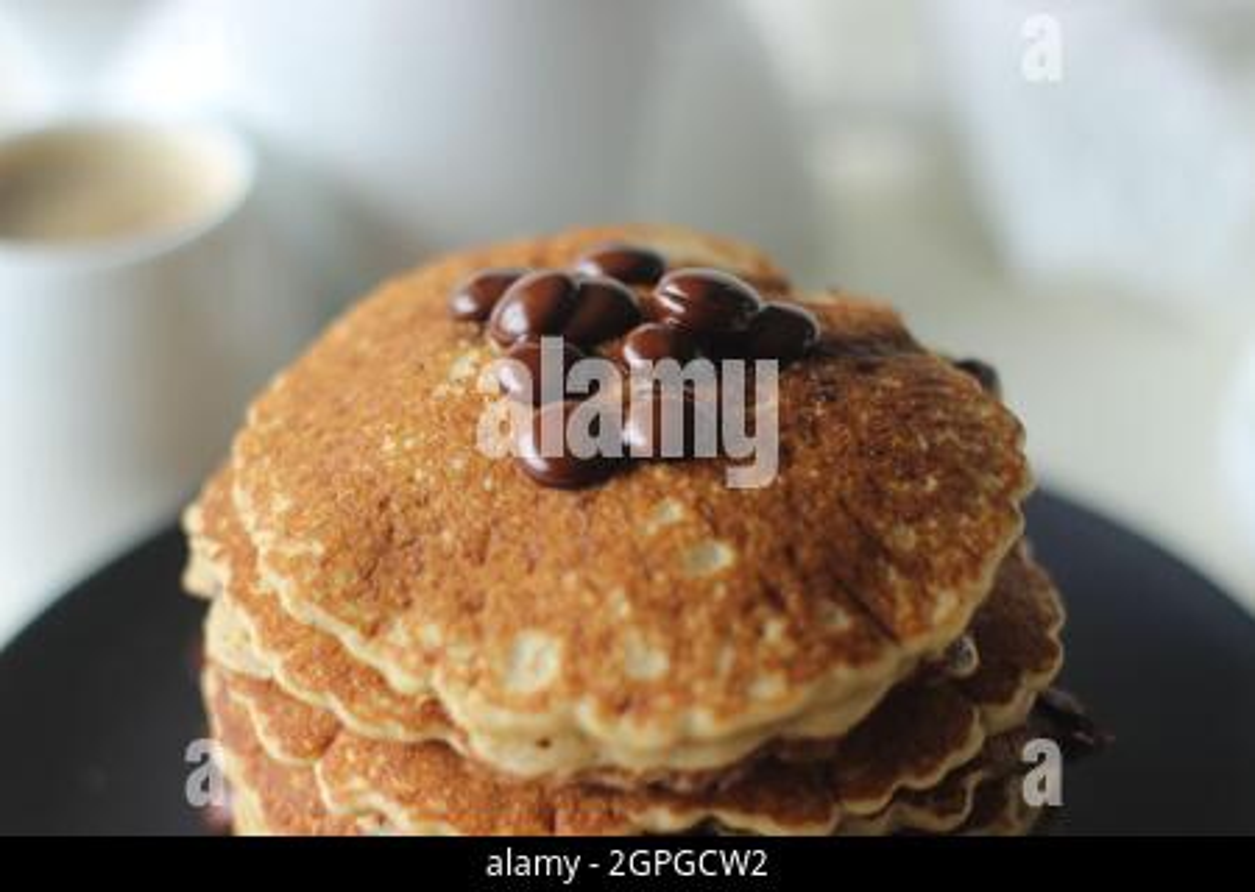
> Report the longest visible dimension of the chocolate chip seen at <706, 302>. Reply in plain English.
I'd put the chocolate chip seen at <706, 302> at 14 millimeters.
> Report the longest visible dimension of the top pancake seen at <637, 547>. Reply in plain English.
I'd put the top pancake seen at <637, 547> at 101 millimeters.
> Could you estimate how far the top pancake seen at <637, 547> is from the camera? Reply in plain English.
Maybe 305 millimeters.
